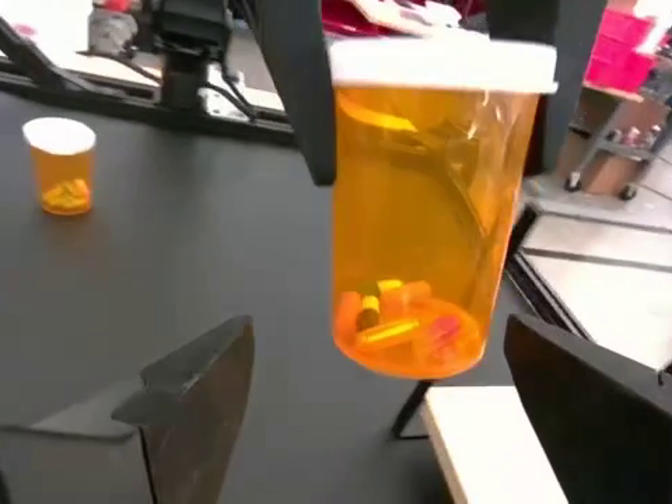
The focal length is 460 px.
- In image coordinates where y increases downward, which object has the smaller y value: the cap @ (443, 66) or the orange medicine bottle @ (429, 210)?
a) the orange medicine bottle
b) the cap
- b) the cap
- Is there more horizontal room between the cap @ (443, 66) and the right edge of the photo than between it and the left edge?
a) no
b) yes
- a) no
